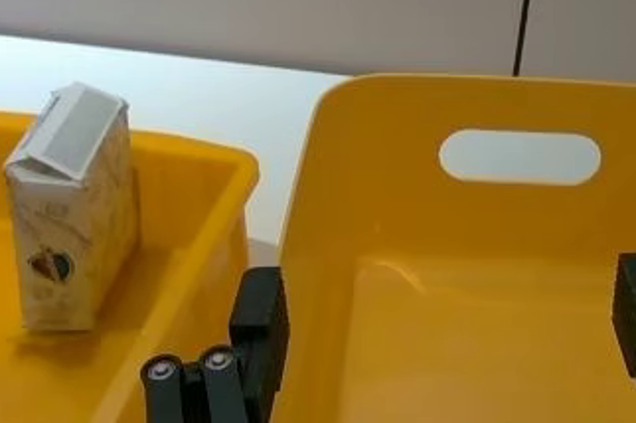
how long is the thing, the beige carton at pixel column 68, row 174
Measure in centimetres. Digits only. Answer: 11
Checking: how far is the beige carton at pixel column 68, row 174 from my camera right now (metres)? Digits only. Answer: 0.30
